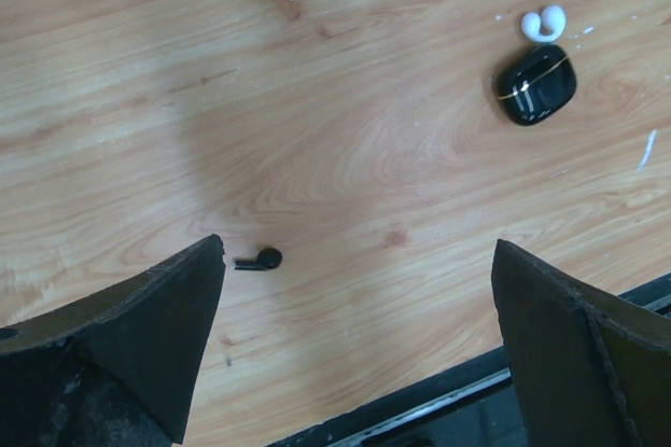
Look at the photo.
- Tell me whether the white earbud at column 553, row 21 is left or right of the end effector.
- right
- Tell me whether the black earbud at column 267, row 261 is left or right of the end effector.
- left
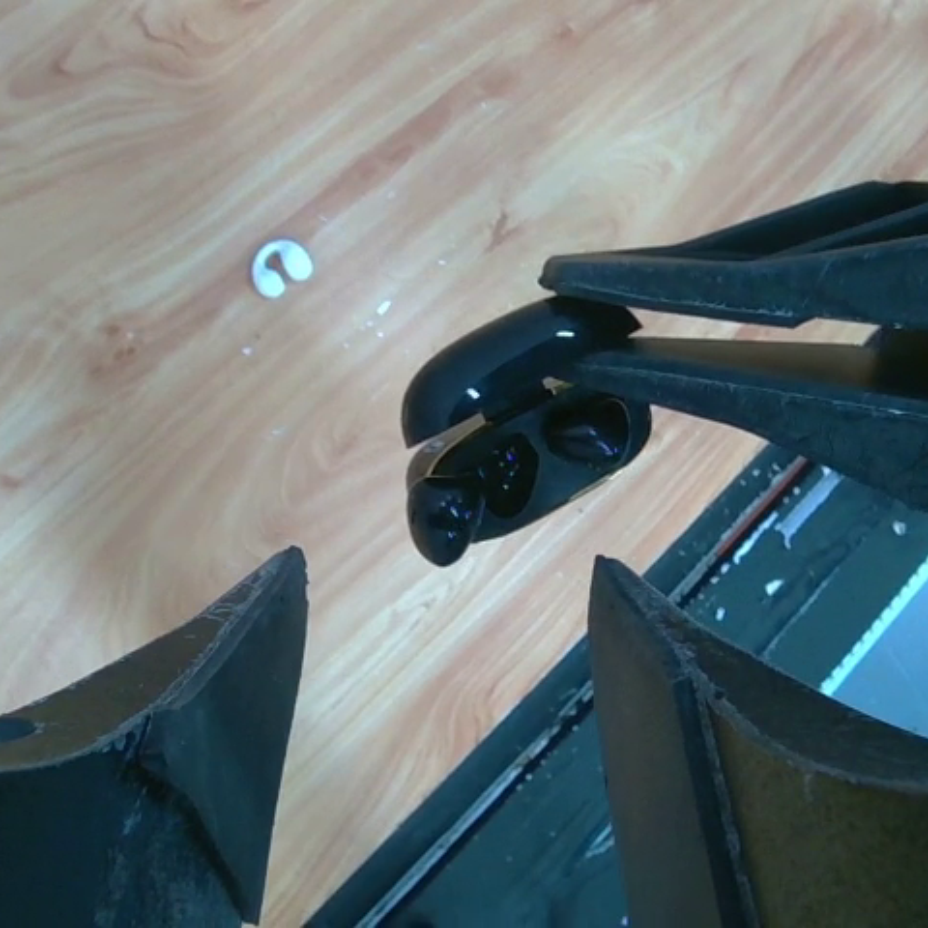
- Tell me whether the white earbud is left or right of the end effector.
- left
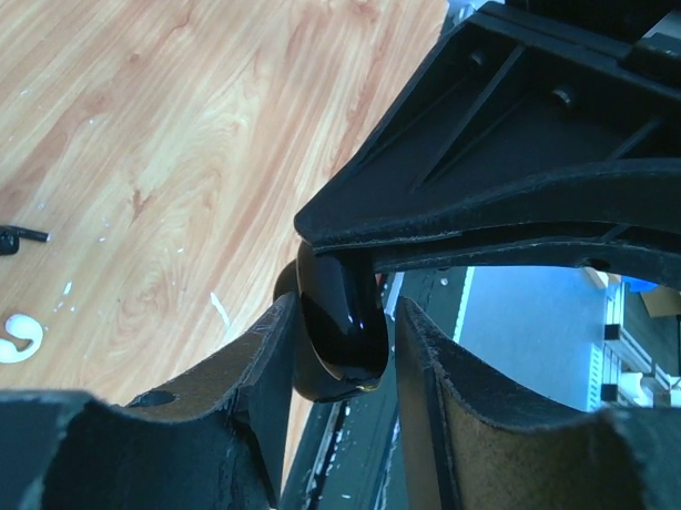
- Tell me whether the white earbud at column 22, row 326 is left or right of the end effector.
- left
